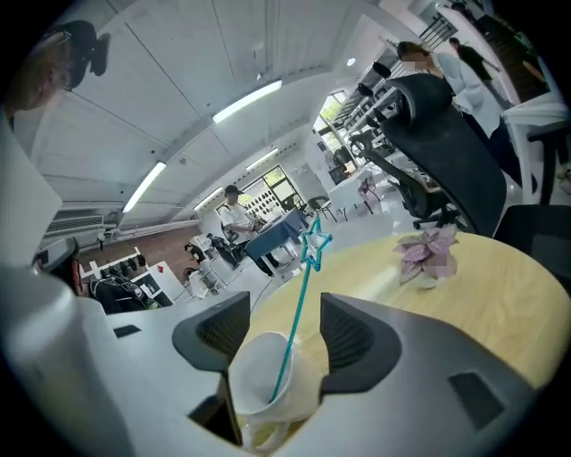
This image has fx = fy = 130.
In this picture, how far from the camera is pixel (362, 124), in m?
1.978 meters
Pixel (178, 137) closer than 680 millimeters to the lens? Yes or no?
No
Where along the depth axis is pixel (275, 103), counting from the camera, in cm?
232.8 centimeters
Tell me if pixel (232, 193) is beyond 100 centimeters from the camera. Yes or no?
Yes
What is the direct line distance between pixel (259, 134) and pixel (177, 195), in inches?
112.4 inches
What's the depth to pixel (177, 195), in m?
3.219 meters
